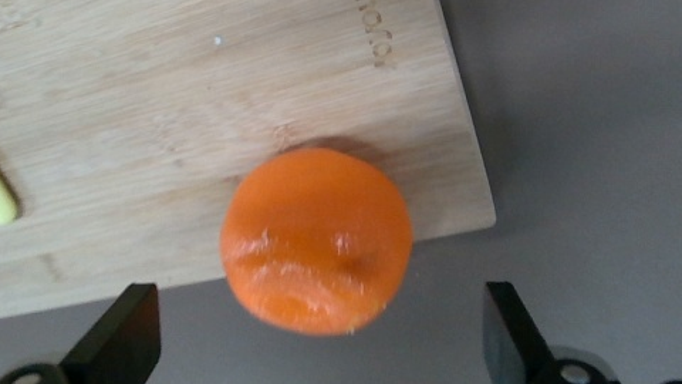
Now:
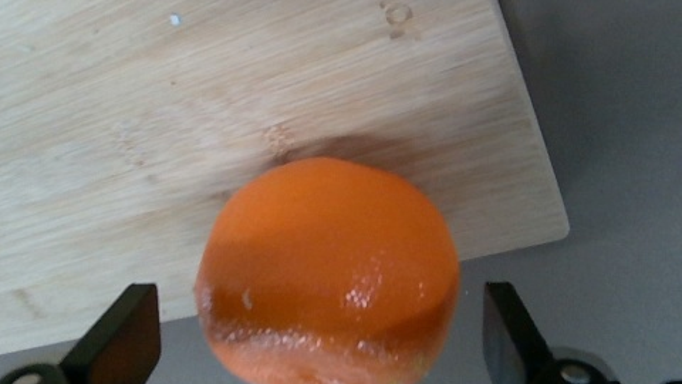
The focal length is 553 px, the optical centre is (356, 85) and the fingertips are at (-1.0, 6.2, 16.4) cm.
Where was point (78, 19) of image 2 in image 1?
[143, 34]
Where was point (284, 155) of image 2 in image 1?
[287, 149]
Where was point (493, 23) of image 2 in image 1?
[447, 60]
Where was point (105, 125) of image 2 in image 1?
[149, 117]
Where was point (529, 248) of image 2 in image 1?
[466, 233]
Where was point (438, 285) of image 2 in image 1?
[398, 246]
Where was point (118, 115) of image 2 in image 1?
[161, 110]
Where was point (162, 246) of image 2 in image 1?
[178, 220]
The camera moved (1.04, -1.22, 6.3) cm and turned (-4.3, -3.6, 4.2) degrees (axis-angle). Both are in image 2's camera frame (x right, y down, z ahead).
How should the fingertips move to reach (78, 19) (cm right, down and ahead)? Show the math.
Same point in image 1: (143, 34)
Lens distortion: small
Corrected for the turn = (143, 34) rotated by (4.3, 3.6, -4.2) degrees = (176, 8)
Disparity in x = 176 − 78 = 98 px
Pixels from centre = 176 − 356 = -180 px
Depth = (focal length × move right − pixels from centre × move ahead) / disparity = (553 × 1.04 − (-180) × 6.3) / 98 = (575.12 − (-1134)) / 98 = 1709.12 / 98 = 17.4 cm
Right of the camera = (x − centre x) × depth / focal length = (78 − 356) × 17.4 / 553 = -8.7 cm
Down from the camera = (y − centre y) × depth / focal length = (19 − 85) × 17.4 / 553 = -2.1 cm
Offset = (right, down, depth) − fingertips = (-8.7, -2.1, 17.4) − (-1.0, 6.2, 16.4) = (-7.7, -8.3, 1.0) cm
Between the fingers? no
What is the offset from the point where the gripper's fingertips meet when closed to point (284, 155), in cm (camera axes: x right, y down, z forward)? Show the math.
Same point in image 1: (287, 149)
Lens distortion: small
Corrected for the turn = (287, 149) rotated by (4.3, 3.6, -4.2) degrees = (326, 111)
Disparity in y = 111 − 155 = -44 px
Pixels from centre = 111 − 85 = 26 px
Depth = (focal length × move down − pixels from centre × move ahead) / disparity = (553 × (-1.22) − 26 × 6.3) / (-44) = (-674.66 − 163.8) / (-44) = -838.46 / (-44) = 19.1 cm
Right of the camera = (x − centre x) × depth / focal length = (284 − 356) × 19.1 / 553 = -2.5 cm
Down from the camera = (y − centre y) × depth / focal length = (155 − 85) × 19.1 / 553 = 2.4 cm
Offset = (right, down, depth) − fingertips = (-2.5, 2.4, 19.1) − (-1.0, 6.2, 16.4) = (-1.5, -3.8, 2.7) cm
Between the fingers? no
